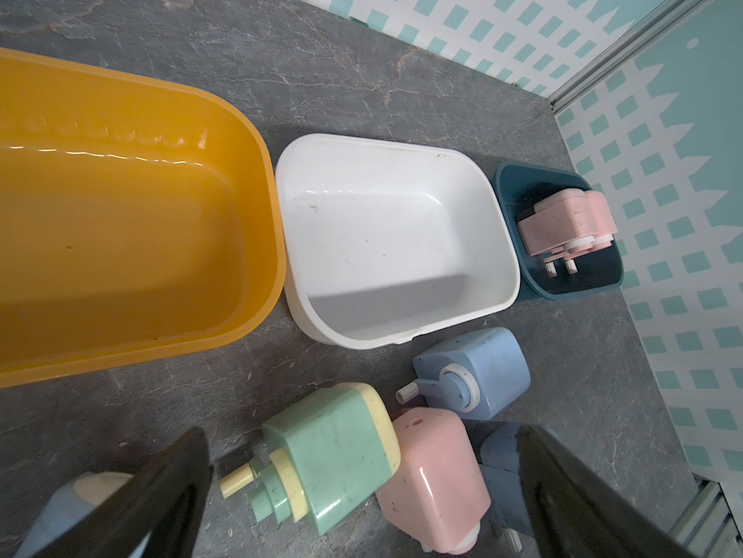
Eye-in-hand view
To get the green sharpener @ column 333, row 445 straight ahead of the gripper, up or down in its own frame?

Down.

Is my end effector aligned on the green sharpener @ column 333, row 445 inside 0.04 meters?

No.

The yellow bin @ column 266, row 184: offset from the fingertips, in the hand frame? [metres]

0.064 meters left, 0.040 meters up, 0.154 meters forward.

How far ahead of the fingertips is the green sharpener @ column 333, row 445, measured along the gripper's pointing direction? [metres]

About 0.051 meters.

